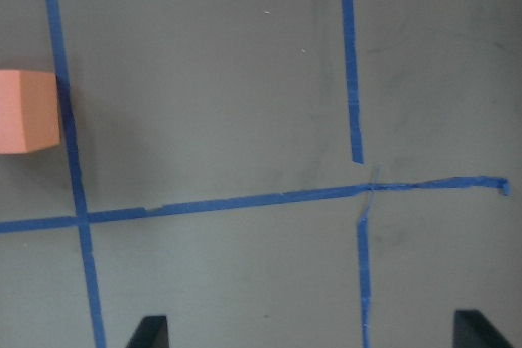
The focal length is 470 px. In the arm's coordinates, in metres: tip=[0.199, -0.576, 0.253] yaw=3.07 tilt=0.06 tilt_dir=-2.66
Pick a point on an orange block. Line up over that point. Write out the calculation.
Orange block: at (3, 110)
Spot straight below the gripper: (274, 200)
Offset right in the image ~ -0.197 m
Offset up in the image ~ 0.082 m
Image right, in the arm's axes = (cos(yaw), sin(yaw)) = (cos(3.07), sin(3.07)) = (-0.997, 0.072)
Image up, in the arm's axes = (-sin(yaw), cos(yaw)) = (-0.072, -0.997)
Move = offset right * image right + offset up * image up = -0.197 * (-0.997, 0.072) + 0.082 * (-0.072, -0.997) = (0.191, -0.096) m
Goal = tip + move = (0.199, -0.576) + (0.191, -0.096) = (0.390, -0.672) m
Distance to move = sqrt(0.191**2 + (-0.096)**2) = 0.214 m
Lined up to begin with (within 0.02 m)? 0.214 >= 0.02, so no
